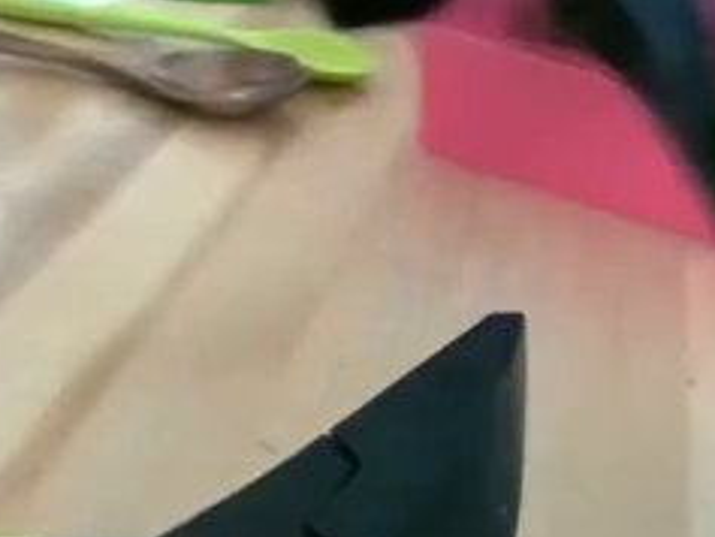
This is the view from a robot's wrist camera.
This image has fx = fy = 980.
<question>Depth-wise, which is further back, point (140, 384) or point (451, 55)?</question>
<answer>point (451, 55)</answer>
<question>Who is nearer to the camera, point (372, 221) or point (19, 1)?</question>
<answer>point (372, 221)</answer>
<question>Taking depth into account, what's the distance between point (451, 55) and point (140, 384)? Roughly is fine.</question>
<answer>19 cm</answer>
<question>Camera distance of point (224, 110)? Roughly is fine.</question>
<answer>47 cm</answer>
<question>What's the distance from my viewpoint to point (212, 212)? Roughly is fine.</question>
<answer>41 cm</answer>
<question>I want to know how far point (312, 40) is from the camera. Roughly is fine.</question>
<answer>54 cm</answer>
